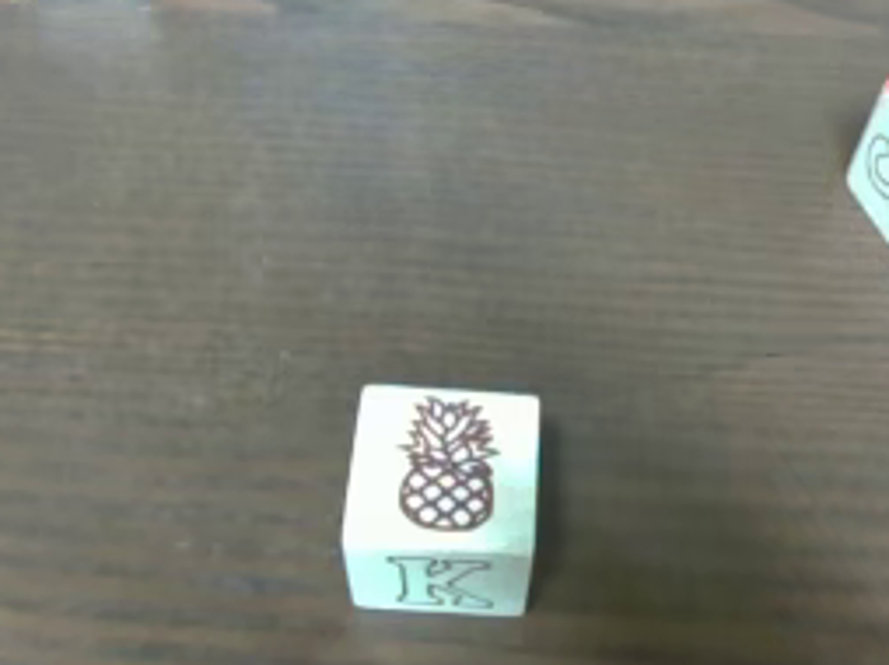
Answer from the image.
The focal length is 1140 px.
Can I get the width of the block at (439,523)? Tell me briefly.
Around 3.0 cm, I'd say.
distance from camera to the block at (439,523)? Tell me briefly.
Roughly 18.0 cm from the viewpoint.
